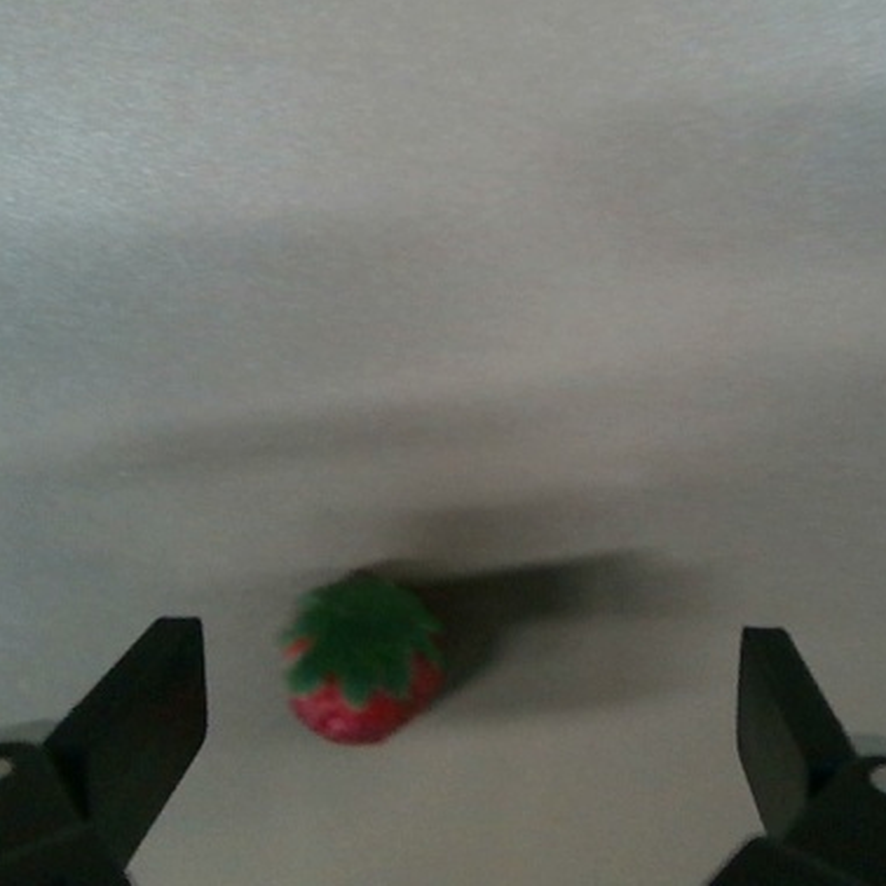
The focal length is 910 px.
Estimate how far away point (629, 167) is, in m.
0.172
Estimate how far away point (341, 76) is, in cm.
17.0
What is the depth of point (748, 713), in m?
0.143
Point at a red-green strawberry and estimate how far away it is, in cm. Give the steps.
Location: (359, 641)
Edges: (363, 575), (363, 741)
Apparent size = 741 − 575 = 166 px
Actual size ≈ 3.1 cm
Depth = focal length × actual size / apparent size = 910 × 3.1 / 166 = 17.0 cm
